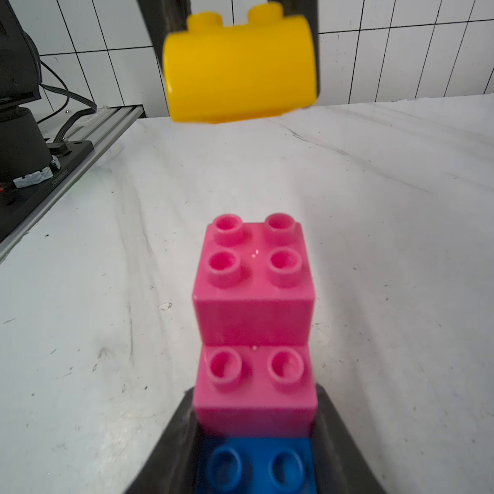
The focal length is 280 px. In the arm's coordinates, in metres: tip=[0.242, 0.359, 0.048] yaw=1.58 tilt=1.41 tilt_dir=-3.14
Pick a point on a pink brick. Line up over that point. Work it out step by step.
Pink brick: pixel (254, 383)
Going straight down, the gripper lands at: (255, 404)
Offset right in the image ≈ 0.000 m
Offset up in the image ≈ -0.008 m (measured parallel to the ground, though from here the point appears above the landing spot)
Image right, in the arm's axes = (cos(yaw), sin(yaw)) = (cos(1.58), sin(1.58)) = (-0.009, 1.000)
Image up, in the arm's axes = (-sin(yaw), cos(yaw)) = (-1.000, -0.009)
Move = offset right · image right + offset up · image up = 0.000 · (-0.009, 1.000) + (-0.008) · (-1.000, -0.009) = (0.008, 0.000) m
Goal = tip + move = (0.242, 0.359) + (0.008, 0.000) = (0.250, 0.359) m
Distance to move = √(0.008² + 0.000²) = 0.008 m
Already lined up (within 0.02 m)? 0.008 < 0.02, so yes
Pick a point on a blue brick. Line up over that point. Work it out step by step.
Blue brick: pixel (254, 466)
Going straight down, the gripper lands at: (255, 404)
Offset right in the image ≈ 0.000 m
Offset up in the image ≈ -0.020 m
Image right, in the arm's axes = (cos(yaw), sin(yaw)) = (cos(1.58), sin(1.58)) = (-0.009, 1.000)
Image up, in the arm's axes = (-sin(yaw), cos(yaw)) = (-1.000, -0.009)
Move = offset right · image right + offset up · image up = 0.000 · (-0.009, 1.000) + (-0.020) · (-1.000, -0.009) = (0.020, 0.000) m
Goal = tip + move = (0.242, 0.359) + (0.020, 0.000) = (0.262, 0.359) m
Distance to move = √(0.020² + 0.000²) = 0.02000 m
Already lined up (within 0.02 m)? 0.02000 ≥ 0.02, so no
